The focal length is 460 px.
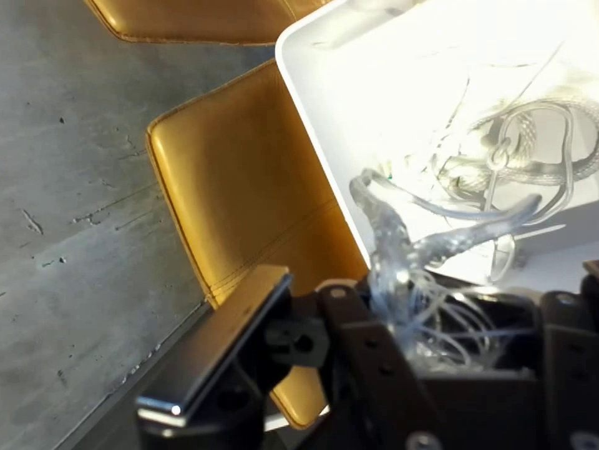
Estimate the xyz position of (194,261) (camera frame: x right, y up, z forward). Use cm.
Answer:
(-10.2, -3.6, 45.3)

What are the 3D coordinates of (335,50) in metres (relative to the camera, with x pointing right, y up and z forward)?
(0.045, 0.219, 0.574)

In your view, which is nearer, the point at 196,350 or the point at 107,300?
the point at 196,350

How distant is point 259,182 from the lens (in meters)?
0.518

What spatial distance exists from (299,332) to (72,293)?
379mm

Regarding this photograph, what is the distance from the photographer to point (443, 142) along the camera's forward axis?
0.566m

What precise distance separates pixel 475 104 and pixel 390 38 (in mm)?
131

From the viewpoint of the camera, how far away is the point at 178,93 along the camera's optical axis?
665 millimetres

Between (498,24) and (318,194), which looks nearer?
(498,24)

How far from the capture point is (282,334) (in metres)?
0.117

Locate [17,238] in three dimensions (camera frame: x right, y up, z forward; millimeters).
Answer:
(-243, -12, 404)

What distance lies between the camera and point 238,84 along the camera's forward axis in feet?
1.734

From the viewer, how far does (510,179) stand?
1.812ft

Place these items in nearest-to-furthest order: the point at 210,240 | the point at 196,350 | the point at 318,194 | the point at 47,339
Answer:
the point at 196,350 → the point at 47,339 → the point at 210,240 → the point at 318,194

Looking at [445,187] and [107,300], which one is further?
[445,187]

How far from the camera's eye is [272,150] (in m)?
0.544

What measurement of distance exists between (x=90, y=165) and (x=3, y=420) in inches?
10.02

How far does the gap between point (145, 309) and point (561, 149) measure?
50.3cm

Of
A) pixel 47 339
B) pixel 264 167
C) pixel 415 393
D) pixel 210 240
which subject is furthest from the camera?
pixel 264 167

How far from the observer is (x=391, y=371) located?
87 mm

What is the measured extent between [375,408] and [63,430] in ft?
1.299

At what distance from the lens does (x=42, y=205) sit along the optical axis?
43.4 centimetres

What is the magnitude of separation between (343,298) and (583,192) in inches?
20.80
